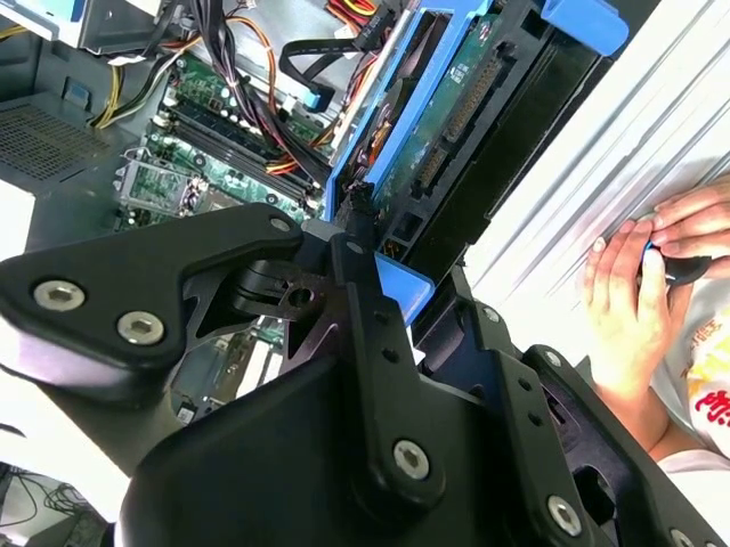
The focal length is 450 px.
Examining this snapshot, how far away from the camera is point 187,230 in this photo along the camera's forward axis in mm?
90

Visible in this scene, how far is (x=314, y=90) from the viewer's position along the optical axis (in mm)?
224

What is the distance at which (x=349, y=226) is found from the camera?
0.135 meters

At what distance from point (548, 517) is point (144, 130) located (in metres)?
0.456

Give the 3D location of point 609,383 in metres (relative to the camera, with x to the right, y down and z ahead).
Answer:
(0.281, 0.128, 0.512)

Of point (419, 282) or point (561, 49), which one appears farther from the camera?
point (419, 282)

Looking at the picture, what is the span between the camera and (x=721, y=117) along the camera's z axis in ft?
1.315

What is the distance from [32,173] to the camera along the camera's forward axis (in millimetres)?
312

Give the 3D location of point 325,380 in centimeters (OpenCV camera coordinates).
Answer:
(-0.6, 1.9, 7.8)

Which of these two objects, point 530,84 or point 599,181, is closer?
point 530,84

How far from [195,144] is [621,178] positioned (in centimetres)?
40.2

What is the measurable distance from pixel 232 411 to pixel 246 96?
1.048ft

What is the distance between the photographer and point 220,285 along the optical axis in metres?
0.098

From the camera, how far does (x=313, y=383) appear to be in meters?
0.077

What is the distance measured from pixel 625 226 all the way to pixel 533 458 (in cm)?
44.6

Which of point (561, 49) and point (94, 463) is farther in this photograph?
point (561, 49)

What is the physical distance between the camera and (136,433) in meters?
0.063

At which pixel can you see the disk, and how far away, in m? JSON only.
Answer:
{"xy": [446, 121], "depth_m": 0.118}
